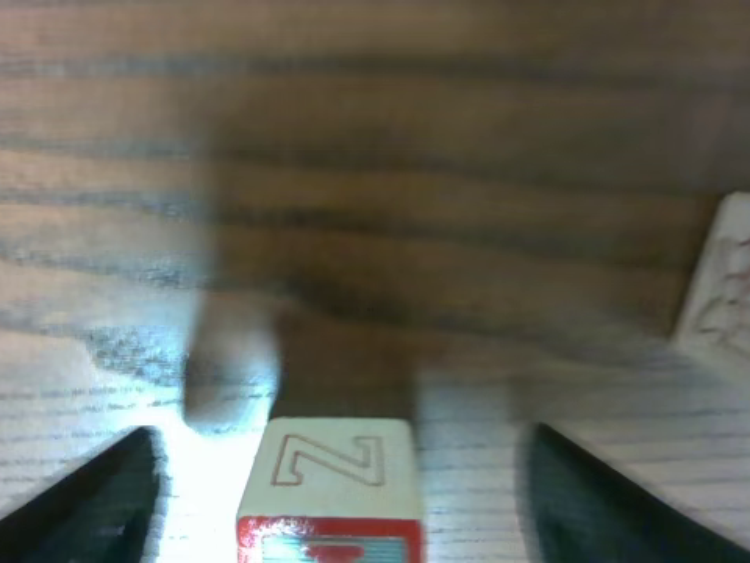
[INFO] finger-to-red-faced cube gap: 0.015 m
